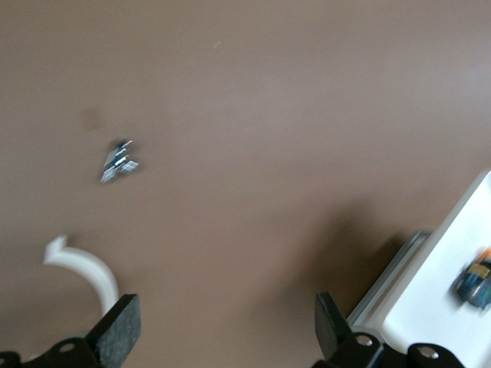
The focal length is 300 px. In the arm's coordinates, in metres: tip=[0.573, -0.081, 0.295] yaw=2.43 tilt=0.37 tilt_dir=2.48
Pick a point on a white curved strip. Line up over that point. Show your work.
White curved strip: at (75, 260)
Where the gripper would land: (167, 216)
Offset right in the image ≈ -0.126 m
Offset up in the image ≈ -0.049 m
Image right, in the arm's axes = (cos(yaw), sin(yaw)) = (cos(2.43), sin(2.43)) = (-0.757, 0.653)
Image up, in the arm's axes = (-sin(yaw), cos(yaw)) = (-0.653, -0.757)
Move = offset right × image right + offset up × image up = -0.126 × (-0.757, 0.653) + (-0.049) × (-0.653, -0.757) = (0.127, -0.045) m
New position = tip + move = (0.573, -0.081) + (0.127, -0.045) = (0.700, -0.126) m
Length of the move = √(0.127² + (-0.045)²) = 0.135 m
Lined up before the move (within 0.02 m)? 0.135 ≥ 0.02, so no
